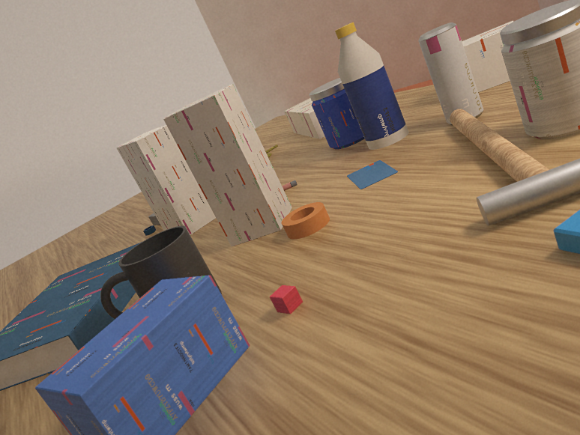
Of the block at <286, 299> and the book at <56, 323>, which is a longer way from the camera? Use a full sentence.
Depth comparison of the block at <286, 299> and the book at <56, 323>: the farther is the book.
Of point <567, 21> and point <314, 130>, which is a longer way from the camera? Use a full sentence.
Depth comparison of point <567, 21> and point <314, 130>: the farther is point <314, 130>.
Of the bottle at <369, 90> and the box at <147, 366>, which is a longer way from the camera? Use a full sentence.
Depth comparison of the bottle at <369, 90> and the box at <147, 366>: the farther is the bottle.
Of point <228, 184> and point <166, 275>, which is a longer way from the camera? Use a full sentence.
Depth comparison of point <228, 184> and point <166, 275>: the farther is point <228, 184>.
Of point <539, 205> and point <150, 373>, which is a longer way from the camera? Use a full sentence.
Depth comparison of point <539, 205> and point <150, 373>: the farther is point <539, 205>.
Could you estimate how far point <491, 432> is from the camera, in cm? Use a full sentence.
The camera is separated from point <491, 432> by 25.5 cm.
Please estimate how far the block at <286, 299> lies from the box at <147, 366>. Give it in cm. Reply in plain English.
Straight-line distance, the block at <286, 299> to the box at <147, 366>: 13.7 cm.
